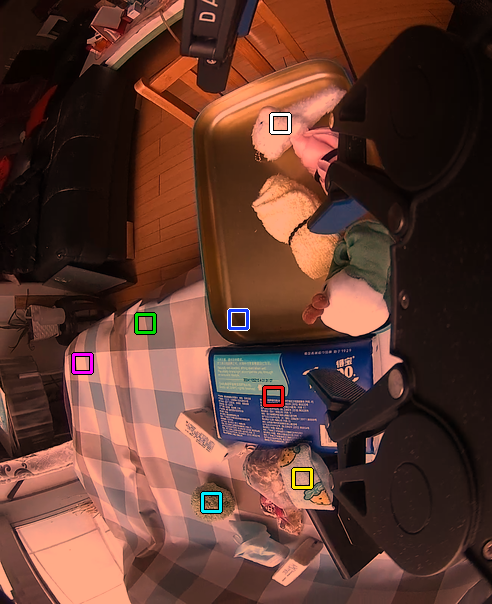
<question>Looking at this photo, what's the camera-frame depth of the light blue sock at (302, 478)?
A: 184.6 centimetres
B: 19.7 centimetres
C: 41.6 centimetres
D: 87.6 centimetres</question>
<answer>B</answer>
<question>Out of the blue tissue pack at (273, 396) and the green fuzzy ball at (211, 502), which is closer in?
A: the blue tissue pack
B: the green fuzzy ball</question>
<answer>A</answer>
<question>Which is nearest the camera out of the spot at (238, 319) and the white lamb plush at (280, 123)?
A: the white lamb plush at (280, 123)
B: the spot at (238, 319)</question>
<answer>A</answer>
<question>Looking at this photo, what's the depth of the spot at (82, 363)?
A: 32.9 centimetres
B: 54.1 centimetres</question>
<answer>B</answer>
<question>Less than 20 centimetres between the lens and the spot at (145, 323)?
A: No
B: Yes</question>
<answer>A</answer>
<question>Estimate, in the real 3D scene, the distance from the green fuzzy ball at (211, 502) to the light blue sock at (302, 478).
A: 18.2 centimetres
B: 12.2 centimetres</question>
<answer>A</answer>
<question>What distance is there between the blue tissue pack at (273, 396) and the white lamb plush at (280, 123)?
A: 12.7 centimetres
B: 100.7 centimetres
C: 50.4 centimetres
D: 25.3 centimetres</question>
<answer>D</answer>
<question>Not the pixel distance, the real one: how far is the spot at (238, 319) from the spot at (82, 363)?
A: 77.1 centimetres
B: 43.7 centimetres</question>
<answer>B</answer>
